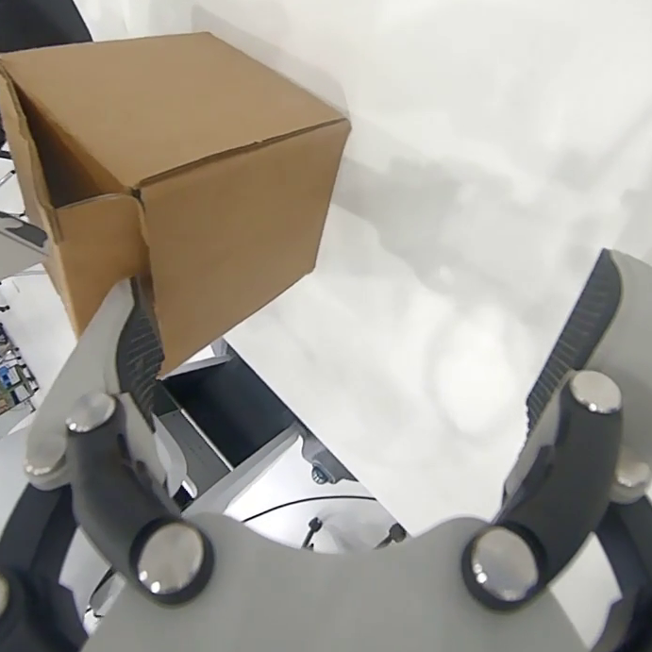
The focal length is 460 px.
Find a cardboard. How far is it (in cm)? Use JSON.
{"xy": [175, 162], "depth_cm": 11.3}
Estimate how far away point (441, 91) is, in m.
0.14
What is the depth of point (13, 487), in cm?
42.1
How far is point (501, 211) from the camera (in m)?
0.14
